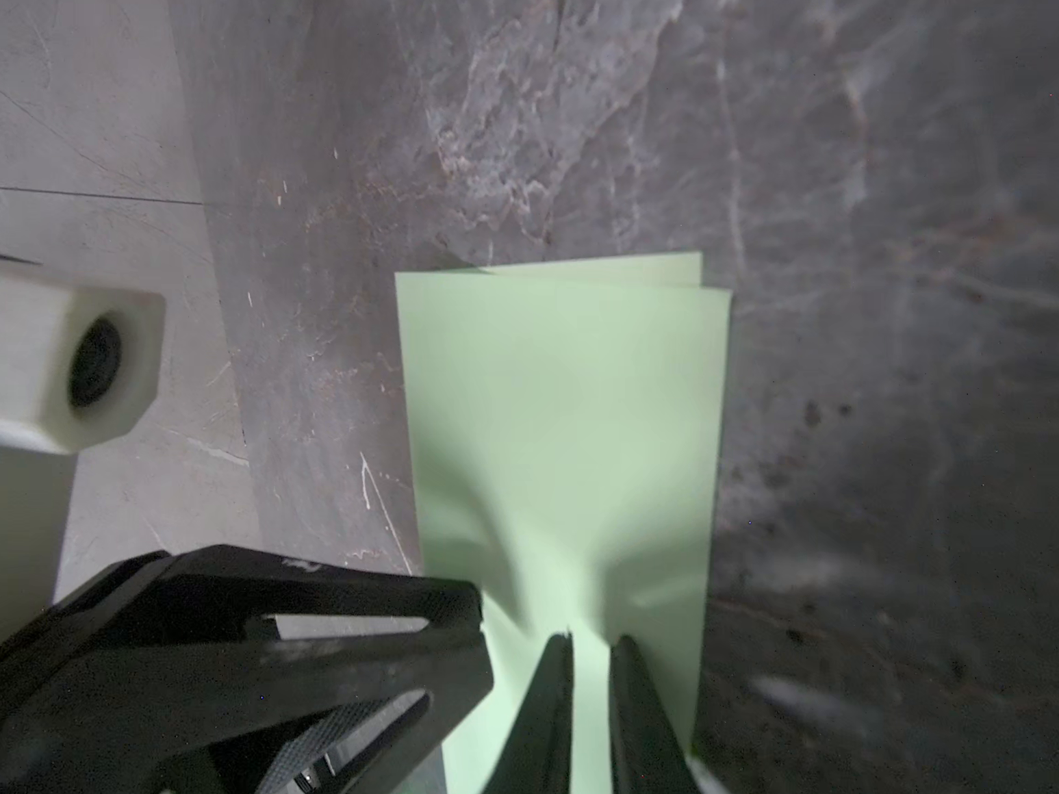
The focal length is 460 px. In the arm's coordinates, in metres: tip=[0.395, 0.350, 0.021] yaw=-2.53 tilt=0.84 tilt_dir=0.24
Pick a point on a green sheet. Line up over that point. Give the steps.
Green sheet: at (563, 363)
Spot straight below the gripper: (610, 640)
Error right in the image ≈ -0.012 m
Error up in the image ≈ 0.055 m
Image right, in the arm's axes = (cos(yaw), sin(yaw)) = (cos(-2.53), sin(-2.53)) = (-0.819, -0.574)
Image up, in the arm's axes = (-sin(yaw), cos(yaw)) = (0.574, -0.819)
Move = error right · image right + error up · image up = -0.012 · (-0.819, -0.574) + 0.055 · (0.574, -0.819) = (0.041, -0.038) m
New position = tip + move = (0.395, 0.350) + (0.041, -0.038) = (0.436, 0.312) m
Distance to move = √(0.041² + (-0.038)²) = 0.056 m
Lined up before the move (within 0.02 m)? 0.056 ≥ 0.02, so no
